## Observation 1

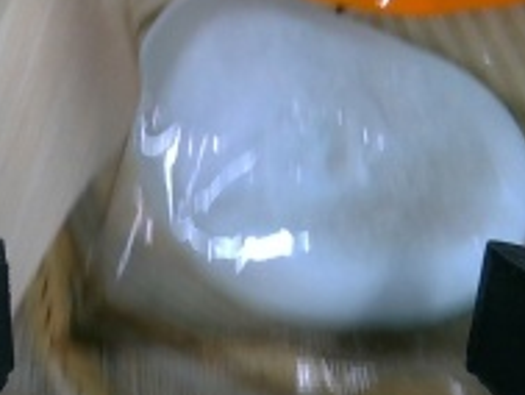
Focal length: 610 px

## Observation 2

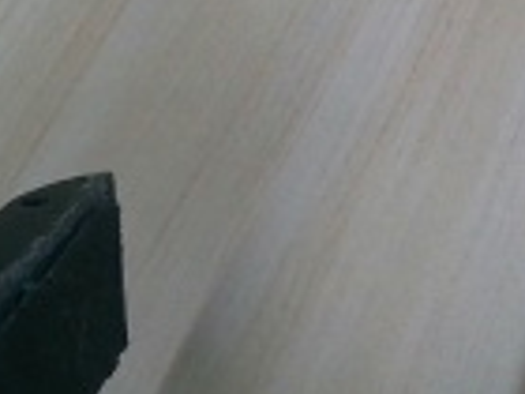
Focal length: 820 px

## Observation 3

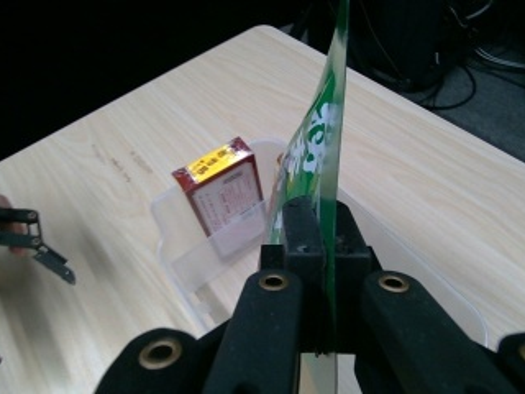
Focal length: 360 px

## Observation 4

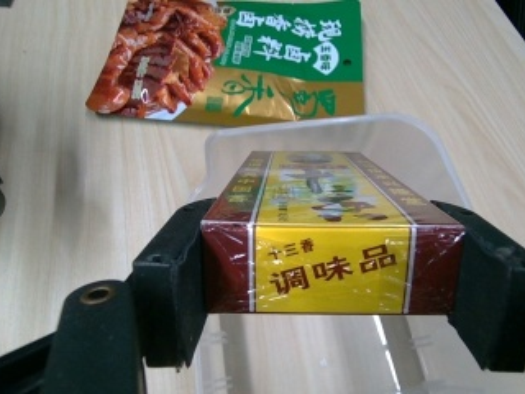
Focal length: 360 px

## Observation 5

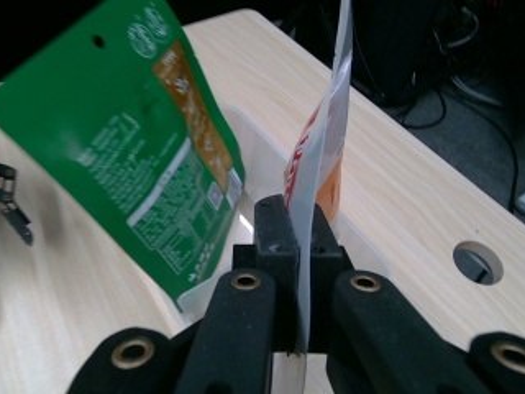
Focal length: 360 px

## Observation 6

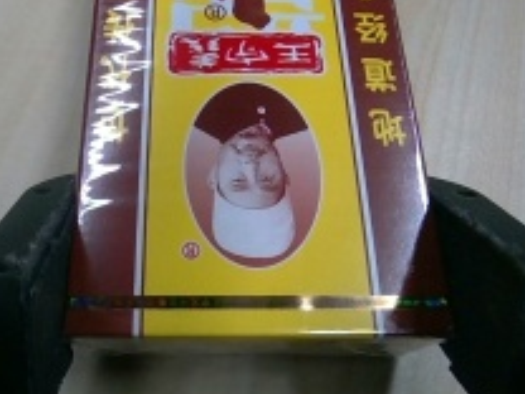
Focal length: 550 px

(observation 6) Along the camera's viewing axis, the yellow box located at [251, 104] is 8.8 cm out.
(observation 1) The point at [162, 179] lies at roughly 11.8 cm from the camera.
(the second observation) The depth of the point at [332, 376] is 11.9 cm.
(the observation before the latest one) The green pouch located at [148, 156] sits 23.7 cm from the camera.
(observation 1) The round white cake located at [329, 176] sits 12.7 cm from the camera.
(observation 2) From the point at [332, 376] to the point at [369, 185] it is 3.1 cm.
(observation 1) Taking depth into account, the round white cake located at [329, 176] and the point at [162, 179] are 3.4 cm apart.
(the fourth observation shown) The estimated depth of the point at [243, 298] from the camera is 7.9 cm.
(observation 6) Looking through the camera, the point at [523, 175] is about 12.8 cm away.
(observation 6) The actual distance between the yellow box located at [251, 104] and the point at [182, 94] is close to 1.1 cm.
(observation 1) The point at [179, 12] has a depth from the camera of 13.5 cm.
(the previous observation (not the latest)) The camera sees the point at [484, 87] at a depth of 158.4 cm.
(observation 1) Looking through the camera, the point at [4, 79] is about 16.6 cm away.
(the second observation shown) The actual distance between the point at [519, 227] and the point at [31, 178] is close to 7.7 cm.
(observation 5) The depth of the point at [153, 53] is 23.7 cm.
